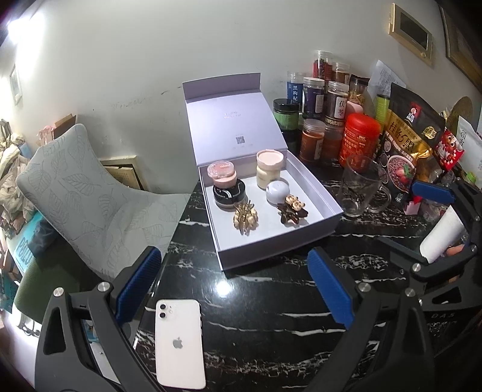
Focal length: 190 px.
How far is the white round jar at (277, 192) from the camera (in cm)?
38.8
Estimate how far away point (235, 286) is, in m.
0.26
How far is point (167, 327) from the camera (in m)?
0.20
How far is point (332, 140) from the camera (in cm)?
44.9
